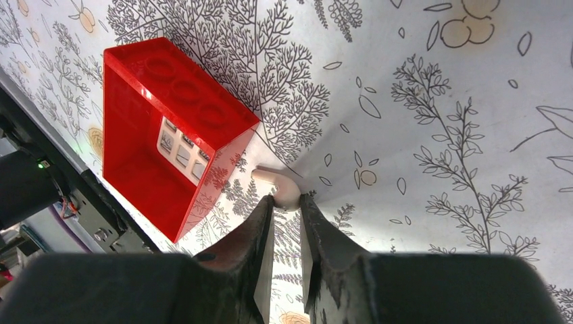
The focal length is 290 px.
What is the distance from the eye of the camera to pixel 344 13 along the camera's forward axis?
9.9 cm

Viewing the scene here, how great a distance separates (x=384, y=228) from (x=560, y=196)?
2.52 inches

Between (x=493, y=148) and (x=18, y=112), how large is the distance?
1.257ft

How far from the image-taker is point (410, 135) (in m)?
0.109

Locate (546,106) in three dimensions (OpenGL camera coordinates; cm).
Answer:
(7.6, 1.7, -8.5)

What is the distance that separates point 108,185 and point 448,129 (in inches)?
11.26

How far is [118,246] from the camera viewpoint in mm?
337

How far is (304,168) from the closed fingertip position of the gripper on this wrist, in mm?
20

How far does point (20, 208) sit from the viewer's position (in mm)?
272

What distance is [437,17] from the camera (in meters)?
0.087

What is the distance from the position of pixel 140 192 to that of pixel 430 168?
168mm

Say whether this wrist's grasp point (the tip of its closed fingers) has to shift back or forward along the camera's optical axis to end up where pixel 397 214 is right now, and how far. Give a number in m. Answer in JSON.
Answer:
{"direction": "back", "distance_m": 0.020}

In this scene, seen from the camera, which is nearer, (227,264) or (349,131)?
(227,264)

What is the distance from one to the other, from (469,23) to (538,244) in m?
0.083

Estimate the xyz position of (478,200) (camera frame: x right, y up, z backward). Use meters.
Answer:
(0.071, -0.013, -0.108)

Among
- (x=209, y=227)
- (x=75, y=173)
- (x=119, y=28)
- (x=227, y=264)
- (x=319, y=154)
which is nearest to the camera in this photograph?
(x=227, y=264)

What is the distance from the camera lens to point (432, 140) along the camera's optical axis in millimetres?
106

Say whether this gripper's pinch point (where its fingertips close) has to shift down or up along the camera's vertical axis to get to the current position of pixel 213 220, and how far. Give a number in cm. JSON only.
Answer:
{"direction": "down", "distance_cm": 2.1}

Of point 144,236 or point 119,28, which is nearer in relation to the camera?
point 119,28

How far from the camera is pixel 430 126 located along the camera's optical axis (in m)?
0.104

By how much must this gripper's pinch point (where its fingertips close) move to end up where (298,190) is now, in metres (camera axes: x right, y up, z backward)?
(0.005, 0.006, -0.001)

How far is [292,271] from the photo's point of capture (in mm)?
193

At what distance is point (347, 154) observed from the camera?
12.7cm

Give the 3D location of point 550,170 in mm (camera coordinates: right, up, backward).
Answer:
(83, -2, -92)

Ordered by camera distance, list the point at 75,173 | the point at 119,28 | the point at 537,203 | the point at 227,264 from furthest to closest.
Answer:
the point at 75,173 > the point at 119,28 > the point at 537,203 > the point at 227,264

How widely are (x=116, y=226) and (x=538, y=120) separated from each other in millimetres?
340
